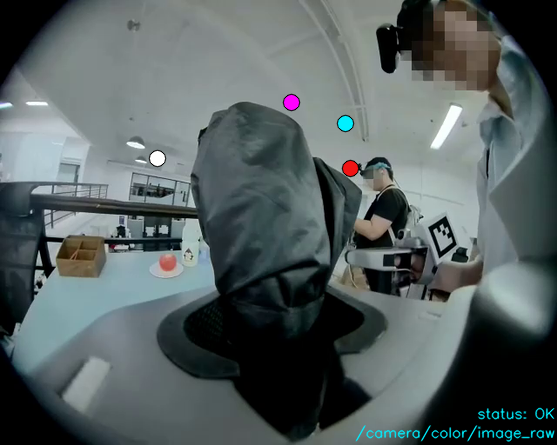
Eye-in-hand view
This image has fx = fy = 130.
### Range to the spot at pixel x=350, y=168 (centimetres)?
~326 centimetres

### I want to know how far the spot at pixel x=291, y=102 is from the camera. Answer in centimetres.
~244 centimetres

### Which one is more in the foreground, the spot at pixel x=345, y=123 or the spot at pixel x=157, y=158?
The spot at pixel x=345, y=123

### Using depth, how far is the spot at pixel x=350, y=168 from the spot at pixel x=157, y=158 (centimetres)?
~693 centimetres

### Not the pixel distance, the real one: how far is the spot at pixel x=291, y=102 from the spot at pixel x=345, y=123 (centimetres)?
~148 centimetres

